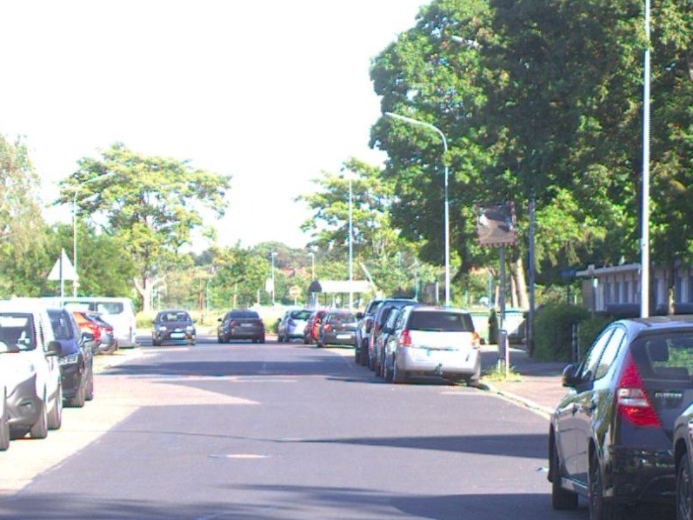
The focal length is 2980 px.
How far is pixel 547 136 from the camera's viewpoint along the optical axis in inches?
2372

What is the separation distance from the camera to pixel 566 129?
197 ft

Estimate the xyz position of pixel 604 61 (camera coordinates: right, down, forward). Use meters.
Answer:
(5.18, -3.96, 60.02)

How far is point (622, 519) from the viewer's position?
2022 cm

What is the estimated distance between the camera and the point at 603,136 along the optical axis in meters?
59.3

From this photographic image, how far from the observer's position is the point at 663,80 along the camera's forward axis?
58197 millimetres

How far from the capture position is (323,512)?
911 inches

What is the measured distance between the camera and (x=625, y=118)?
60.6 metres

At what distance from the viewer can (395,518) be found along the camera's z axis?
2249 cm

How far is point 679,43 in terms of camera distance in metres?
61.4
